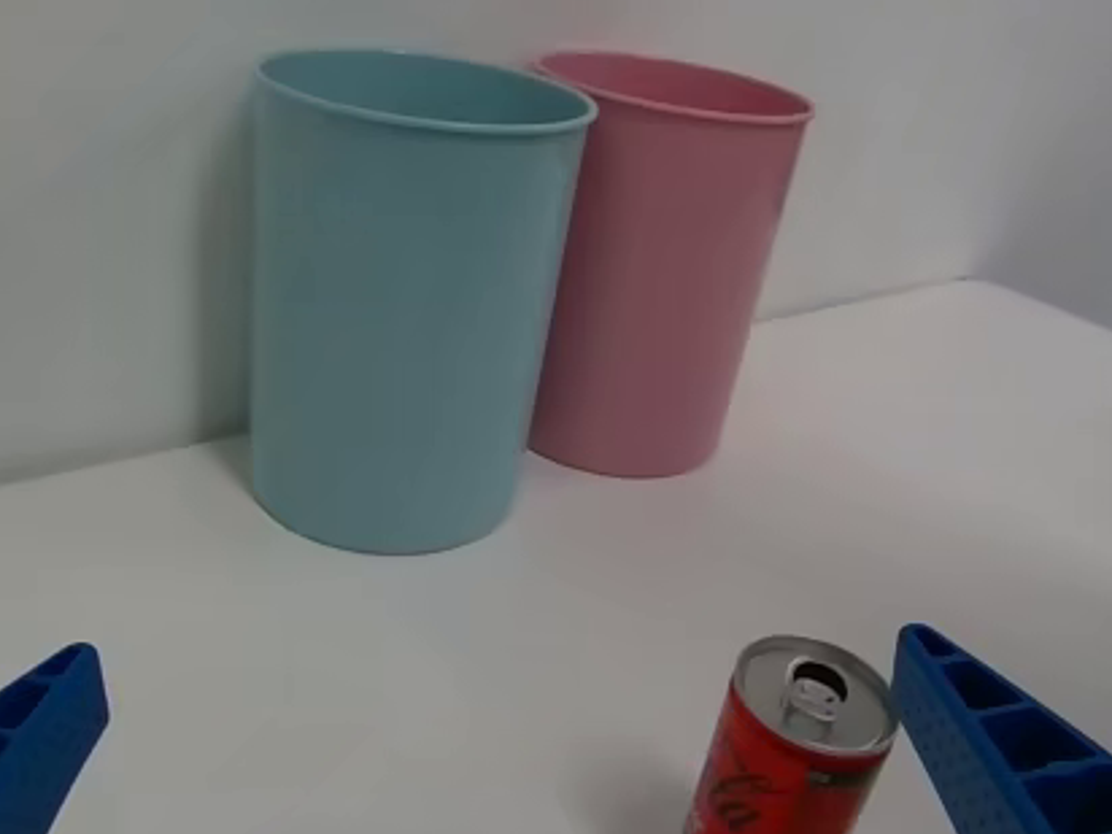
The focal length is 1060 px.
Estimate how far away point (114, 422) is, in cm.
57.3
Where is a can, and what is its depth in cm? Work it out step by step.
Position in the image: (784, 800)
Endpoints: (700, 777), (851, 828)
Size in pixels = √((851 - 700)² + (828 - 777)²) = 159 px
Actual size ≈ 4.8 cm
Distance = focal length × actual size / size in pixels = 1060 × 4.8 / 159 = 32.0 cm
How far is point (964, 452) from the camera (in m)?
0.727
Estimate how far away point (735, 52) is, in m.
0.736
